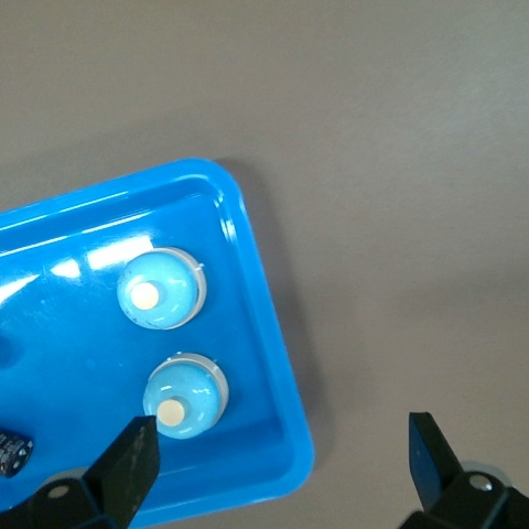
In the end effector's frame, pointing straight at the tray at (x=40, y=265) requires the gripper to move up.
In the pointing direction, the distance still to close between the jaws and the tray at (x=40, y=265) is 18.7 cm.
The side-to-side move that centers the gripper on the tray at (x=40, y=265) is 20.7 cm to the left.
